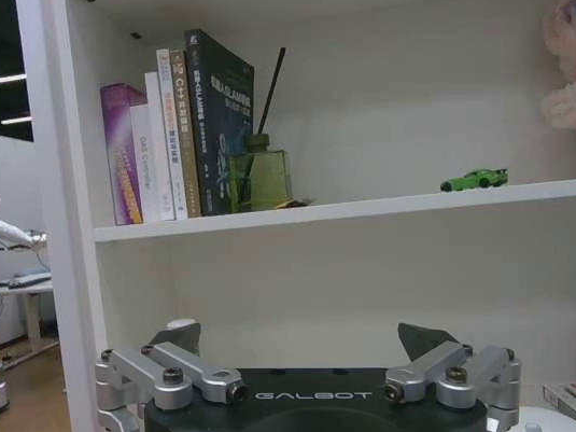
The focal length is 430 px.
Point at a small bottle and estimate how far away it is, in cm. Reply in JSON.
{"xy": [258, 173], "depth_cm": 63.7}
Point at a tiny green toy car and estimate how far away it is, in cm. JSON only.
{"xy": [483, 179], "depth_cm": 52.1}
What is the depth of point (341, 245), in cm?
75.1
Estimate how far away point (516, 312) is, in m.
0.71
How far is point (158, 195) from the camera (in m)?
0.60
